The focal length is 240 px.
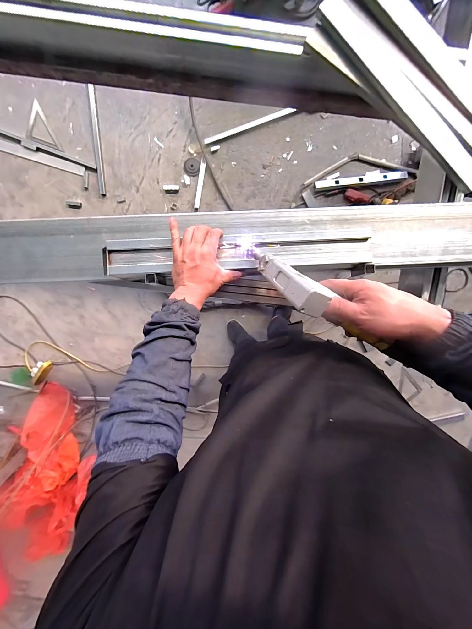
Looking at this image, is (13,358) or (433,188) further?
(13,358)

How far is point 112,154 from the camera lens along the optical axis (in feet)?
4.188

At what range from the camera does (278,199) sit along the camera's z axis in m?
1.347

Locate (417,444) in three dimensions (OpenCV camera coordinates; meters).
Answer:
(0.167, 0.119, 0.216)

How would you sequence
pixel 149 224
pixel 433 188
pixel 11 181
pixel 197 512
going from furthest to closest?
pixel 11 181, pixel 433 188, pixel 149 224, pixel 197 512

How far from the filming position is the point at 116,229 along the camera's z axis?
1.836 feet

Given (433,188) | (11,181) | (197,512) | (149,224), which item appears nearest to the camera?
(197,512)

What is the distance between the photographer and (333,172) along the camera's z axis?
1.324 m

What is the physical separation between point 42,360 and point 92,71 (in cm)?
139.6

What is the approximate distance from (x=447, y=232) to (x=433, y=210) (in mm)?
64

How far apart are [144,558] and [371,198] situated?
1.628 metres

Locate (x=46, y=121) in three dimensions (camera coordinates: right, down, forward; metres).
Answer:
(-0.995, -1.014, 1.239)

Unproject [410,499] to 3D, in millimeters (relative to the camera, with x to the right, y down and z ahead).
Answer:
(130, 138, 176)

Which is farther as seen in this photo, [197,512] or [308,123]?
[308,123]

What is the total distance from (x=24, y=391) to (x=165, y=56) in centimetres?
172.1

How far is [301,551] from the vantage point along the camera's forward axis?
0.533ft

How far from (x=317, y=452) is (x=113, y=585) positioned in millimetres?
194

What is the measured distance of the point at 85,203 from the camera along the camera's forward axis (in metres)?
1.302

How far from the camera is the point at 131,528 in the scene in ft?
0.741

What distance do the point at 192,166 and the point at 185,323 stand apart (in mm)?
1231

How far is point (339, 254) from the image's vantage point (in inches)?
19.14

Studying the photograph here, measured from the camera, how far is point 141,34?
0.587m
